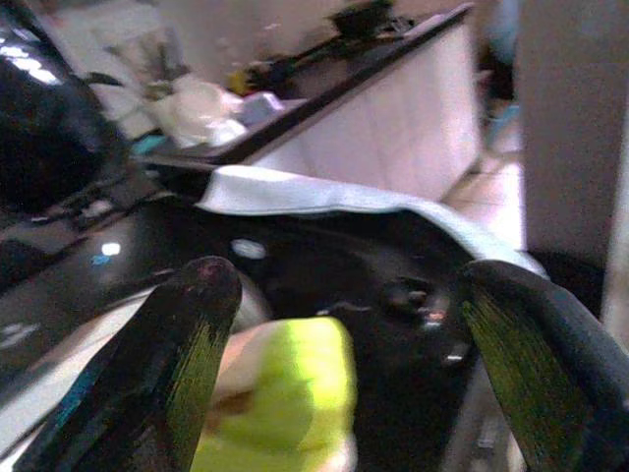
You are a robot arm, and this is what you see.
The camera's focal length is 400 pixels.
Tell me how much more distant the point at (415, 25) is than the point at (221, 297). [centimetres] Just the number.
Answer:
99.6
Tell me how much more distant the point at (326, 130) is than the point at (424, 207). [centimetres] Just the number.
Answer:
59.4
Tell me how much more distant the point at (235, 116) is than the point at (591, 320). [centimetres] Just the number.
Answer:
75.8
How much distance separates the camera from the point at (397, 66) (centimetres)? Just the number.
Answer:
93.0
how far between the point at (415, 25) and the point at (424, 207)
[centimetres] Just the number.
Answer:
103.6
